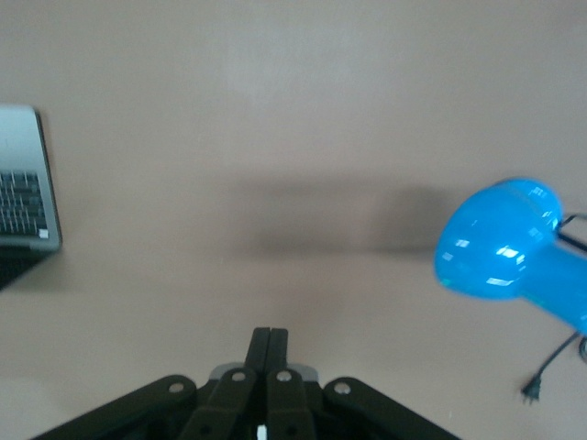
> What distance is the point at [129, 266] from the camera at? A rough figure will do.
57 centimeters
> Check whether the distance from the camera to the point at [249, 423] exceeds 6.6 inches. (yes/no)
no
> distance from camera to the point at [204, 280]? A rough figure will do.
57 centimeters
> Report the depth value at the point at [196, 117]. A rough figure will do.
50 centimeters
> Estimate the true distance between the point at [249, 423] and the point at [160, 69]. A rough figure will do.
49 centimeters
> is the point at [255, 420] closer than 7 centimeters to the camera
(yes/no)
no
